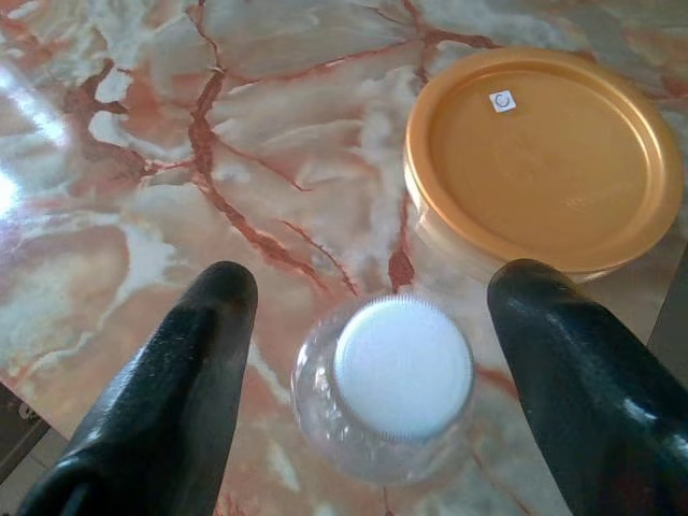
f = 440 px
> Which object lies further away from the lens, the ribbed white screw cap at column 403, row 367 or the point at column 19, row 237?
The point at column 19, row 237.
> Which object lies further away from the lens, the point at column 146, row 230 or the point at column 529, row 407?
The point at column 146, row 230.
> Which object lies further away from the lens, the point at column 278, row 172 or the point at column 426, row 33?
The point at column 426, row 33.
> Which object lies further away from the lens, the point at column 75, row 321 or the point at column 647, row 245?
The point at column 75, row 321.
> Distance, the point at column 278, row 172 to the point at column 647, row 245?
7.8 in.
